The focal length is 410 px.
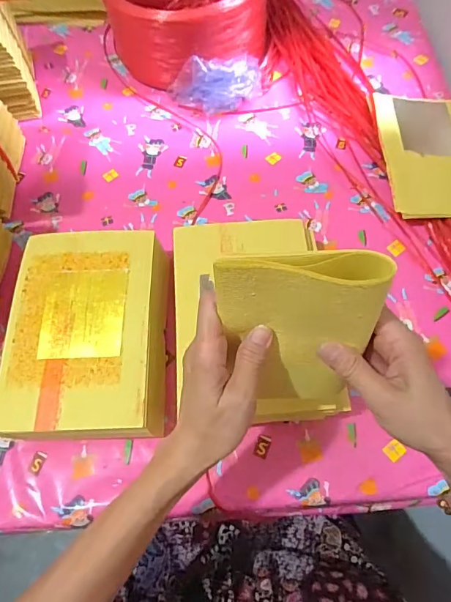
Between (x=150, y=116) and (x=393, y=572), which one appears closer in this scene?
(x=150, y=116)

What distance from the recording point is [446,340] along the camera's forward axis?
1.638ft

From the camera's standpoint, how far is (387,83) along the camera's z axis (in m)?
0.677

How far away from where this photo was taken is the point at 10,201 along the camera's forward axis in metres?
0.597

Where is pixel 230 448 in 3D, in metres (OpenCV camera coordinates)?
(0.003, 0.103, 0.288)

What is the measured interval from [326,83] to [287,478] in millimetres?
594

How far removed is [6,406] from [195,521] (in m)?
0.323

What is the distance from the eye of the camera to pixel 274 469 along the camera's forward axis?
44.6 centimetres

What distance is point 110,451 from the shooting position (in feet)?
1.512

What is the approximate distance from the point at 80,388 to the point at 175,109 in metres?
0.480

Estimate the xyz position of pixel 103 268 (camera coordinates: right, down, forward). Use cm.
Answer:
(-14.1, -3.8, 47.8)

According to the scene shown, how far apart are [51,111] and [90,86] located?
0.085m

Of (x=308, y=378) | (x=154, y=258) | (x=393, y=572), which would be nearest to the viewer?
(x=308, y=378)

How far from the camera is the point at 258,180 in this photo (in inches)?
24.11

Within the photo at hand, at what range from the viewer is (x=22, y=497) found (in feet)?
1.443

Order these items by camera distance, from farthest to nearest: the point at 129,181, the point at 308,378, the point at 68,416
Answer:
1. the point at 129,181
2. the point at 68,416
3. the point at 308,378

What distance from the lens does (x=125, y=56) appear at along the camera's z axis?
70.0 centimetres

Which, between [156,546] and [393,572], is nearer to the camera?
[156,546]

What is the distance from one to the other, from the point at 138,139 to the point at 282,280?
493 millimetres

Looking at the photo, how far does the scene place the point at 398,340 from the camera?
0.955 feet

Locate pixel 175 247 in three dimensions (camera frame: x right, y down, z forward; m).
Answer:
(-0.060, -0.065, 0.495)

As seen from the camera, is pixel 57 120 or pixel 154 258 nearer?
pixel 154 258

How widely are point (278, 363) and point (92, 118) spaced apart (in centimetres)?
55.7
